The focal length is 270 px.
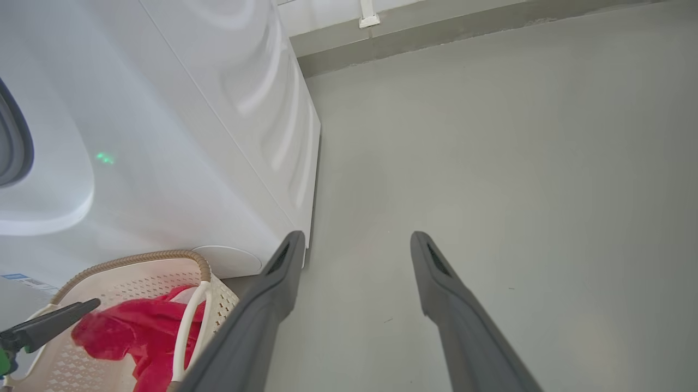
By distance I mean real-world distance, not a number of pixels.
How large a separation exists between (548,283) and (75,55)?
19.34 inches

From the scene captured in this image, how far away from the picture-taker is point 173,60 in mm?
204

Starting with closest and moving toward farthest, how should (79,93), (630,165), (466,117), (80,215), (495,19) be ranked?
(79,93) < (80,215) < (630,165) < (466,117) < (495,19)

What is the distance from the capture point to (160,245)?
36.0cm

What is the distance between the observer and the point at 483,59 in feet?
2.092

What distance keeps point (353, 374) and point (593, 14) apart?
957mm

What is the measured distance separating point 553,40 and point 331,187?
63.2 cm

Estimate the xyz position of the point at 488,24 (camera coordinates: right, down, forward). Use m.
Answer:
(0.381, -0.458, 0.698)

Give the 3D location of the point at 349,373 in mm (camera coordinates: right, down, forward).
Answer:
(3, 218, 323)

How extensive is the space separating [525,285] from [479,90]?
42.4 centimetres

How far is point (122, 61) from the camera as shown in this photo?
0.556ft

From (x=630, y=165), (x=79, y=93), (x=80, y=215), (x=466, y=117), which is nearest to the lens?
(x=79, y=93)

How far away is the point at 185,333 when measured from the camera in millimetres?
258

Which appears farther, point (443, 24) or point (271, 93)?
point (443, 24)

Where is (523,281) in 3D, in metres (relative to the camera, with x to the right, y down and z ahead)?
(0.220, 0.108, 0.328)

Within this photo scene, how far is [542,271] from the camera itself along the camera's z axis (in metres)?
0.329

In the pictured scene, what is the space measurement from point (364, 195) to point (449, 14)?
0.601 m

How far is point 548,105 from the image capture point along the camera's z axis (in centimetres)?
48.9

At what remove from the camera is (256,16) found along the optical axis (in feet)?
1.192

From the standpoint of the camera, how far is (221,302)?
0.323 meters

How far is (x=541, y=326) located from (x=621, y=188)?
23.9 cm

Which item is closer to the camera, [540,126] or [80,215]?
[80,215]

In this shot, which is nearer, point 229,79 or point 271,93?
point 229,79
